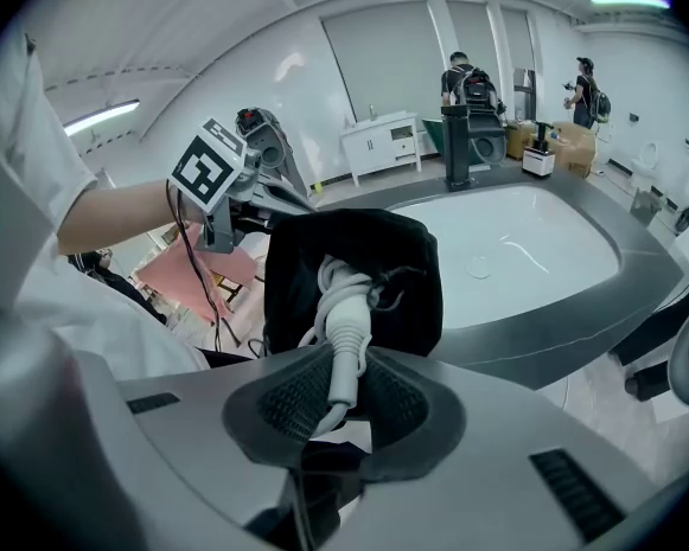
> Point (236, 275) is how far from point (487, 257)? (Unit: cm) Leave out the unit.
129.4
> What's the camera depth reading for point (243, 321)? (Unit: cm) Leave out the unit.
136.4
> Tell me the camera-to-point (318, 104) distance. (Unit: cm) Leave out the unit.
191.6
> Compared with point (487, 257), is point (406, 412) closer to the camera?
Yes
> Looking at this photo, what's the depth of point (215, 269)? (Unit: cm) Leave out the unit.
93.2
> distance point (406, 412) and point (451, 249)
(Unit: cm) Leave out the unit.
42.7
